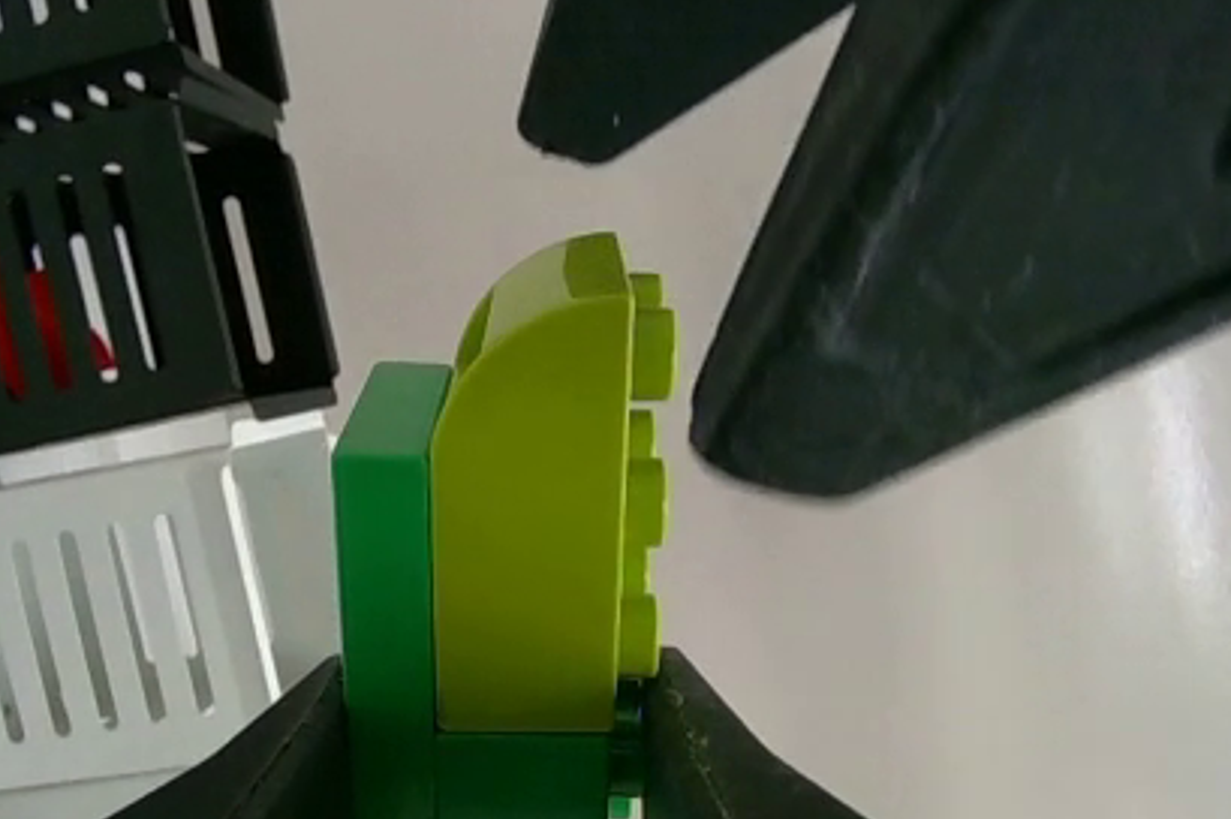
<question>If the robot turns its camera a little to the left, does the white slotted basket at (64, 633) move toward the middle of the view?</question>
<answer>yes</answer>
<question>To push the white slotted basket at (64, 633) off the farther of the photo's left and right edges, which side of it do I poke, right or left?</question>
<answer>left</answer>
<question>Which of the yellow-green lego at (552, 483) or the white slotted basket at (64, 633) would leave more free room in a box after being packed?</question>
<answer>the yellow-green lego</answer>
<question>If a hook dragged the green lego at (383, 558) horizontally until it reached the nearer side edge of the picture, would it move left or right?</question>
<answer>left</answer>
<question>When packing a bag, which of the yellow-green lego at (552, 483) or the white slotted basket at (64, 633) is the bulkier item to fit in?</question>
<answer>the white slotted basket</answer>
